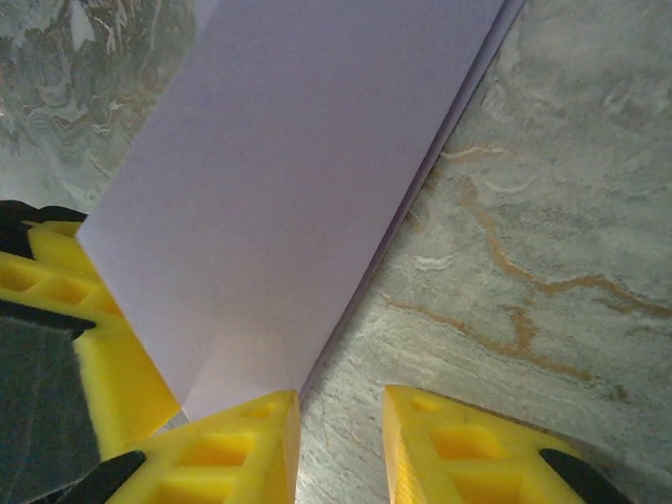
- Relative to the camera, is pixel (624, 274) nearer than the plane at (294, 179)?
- yes
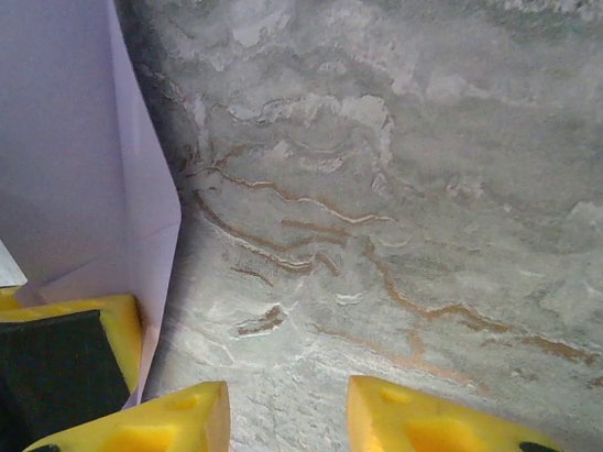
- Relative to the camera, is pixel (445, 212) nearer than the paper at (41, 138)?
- yes
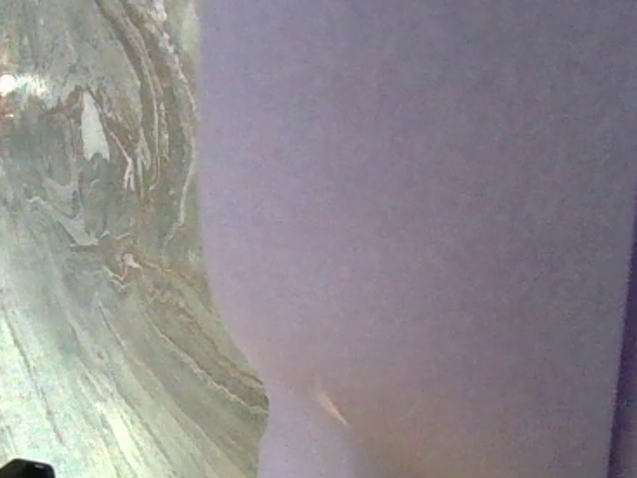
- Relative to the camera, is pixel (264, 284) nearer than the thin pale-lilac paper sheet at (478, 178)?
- no
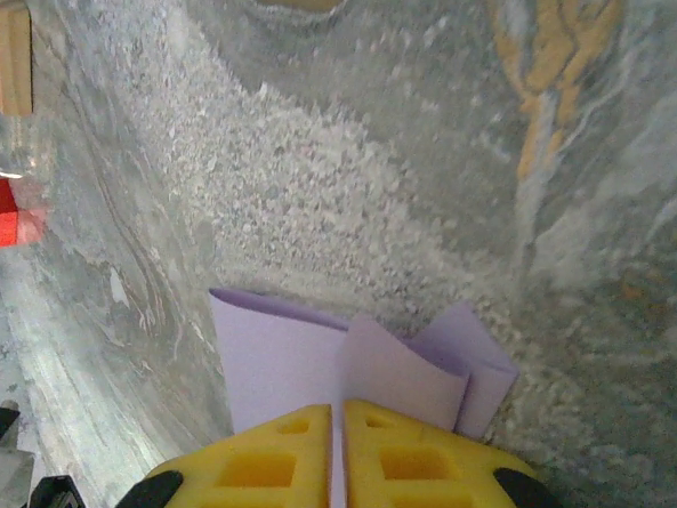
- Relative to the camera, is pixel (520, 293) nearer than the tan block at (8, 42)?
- yes
